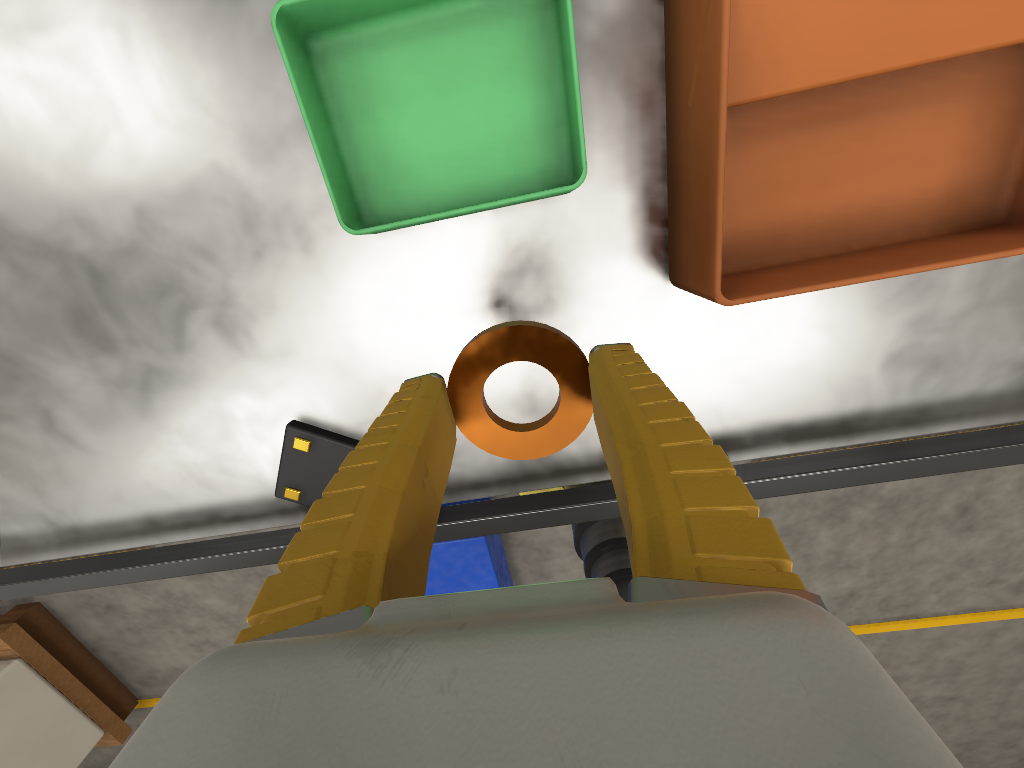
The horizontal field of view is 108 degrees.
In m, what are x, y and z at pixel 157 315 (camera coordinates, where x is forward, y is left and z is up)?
(0.281, 0.270, 0.052)

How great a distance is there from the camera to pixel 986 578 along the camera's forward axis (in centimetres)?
155.9

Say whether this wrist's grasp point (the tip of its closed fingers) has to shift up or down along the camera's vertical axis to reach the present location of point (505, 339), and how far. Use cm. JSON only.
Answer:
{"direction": "up", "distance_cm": 2.2}

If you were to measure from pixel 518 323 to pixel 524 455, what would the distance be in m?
0.065

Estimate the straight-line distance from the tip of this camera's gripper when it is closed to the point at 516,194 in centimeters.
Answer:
14.7

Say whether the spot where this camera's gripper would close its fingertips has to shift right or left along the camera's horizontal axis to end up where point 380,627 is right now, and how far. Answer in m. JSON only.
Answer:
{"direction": "left", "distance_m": 0.022}

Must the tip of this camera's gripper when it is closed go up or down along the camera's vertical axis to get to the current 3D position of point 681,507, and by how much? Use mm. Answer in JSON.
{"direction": "down", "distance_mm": 20}

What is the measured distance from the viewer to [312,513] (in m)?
0.089

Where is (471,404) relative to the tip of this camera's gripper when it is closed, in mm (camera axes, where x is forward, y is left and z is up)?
(2, 22, -6)

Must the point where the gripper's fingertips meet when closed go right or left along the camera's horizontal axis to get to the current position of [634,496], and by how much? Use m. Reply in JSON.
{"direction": "right", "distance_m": 0.023}

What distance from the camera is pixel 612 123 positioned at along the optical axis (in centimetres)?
22.9

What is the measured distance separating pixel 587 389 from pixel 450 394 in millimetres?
62

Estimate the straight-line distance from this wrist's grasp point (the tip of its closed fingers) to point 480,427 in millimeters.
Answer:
26

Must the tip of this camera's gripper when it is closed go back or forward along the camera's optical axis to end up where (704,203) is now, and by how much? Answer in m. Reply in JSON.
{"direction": "forward", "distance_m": 0.027}

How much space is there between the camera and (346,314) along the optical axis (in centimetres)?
27.9

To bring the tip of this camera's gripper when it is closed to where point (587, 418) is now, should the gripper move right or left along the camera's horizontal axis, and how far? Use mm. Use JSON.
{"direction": "right", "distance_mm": 32}

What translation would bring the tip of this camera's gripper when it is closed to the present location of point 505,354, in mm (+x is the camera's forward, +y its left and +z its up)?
(-9, 6, 16)

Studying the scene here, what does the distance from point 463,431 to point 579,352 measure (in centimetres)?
6.6

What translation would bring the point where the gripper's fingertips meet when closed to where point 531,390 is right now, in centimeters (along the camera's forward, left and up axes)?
(13.4, -1.3, -0.2)

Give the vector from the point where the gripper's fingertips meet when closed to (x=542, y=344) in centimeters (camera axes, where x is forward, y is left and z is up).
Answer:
(-1.1, -1.0, 2.0)
